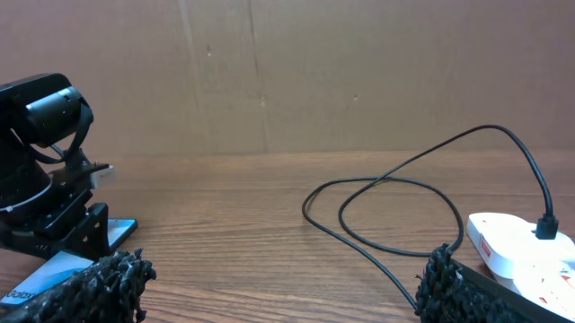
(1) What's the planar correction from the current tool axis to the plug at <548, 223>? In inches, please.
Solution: Aligning the claw with the plug at <548, 223> in the gripper frame takes 9.1 inches to the right and 3.4 inches down.
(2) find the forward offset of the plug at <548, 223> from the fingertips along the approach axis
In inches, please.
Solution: In the gripper's forward direction, the gap from the tips to the plug at <548, 223> measures 5.5 inches.
